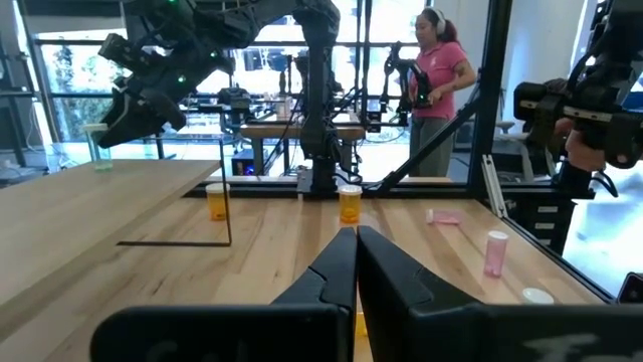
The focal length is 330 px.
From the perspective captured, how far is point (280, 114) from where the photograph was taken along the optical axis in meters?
2.363

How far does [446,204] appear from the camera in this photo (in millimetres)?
736

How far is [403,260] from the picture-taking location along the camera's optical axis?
7.7 centimetres

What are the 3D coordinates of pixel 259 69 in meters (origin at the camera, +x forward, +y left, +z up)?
(3.734, 0.750, 1.313)

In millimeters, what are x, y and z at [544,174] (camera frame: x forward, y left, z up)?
(2241, -1522, 67)

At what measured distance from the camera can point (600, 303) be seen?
0.404m

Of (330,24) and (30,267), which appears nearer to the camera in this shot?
(30,267)

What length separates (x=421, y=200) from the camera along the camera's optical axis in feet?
2.477

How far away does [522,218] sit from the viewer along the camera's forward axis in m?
0.774

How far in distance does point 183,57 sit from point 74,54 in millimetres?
4387

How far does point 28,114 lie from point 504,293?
4.739m

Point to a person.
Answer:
[436,81]

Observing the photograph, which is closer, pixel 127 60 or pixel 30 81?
pixel 127 60

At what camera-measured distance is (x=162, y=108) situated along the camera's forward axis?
399 millimetres

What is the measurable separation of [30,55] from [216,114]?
2076 millimetres

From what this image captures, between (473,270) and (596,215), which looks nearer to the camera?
(473,270)

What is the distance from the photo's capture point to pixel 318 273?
0.235 feet

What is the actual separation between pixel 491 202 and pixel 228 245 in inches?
21.67
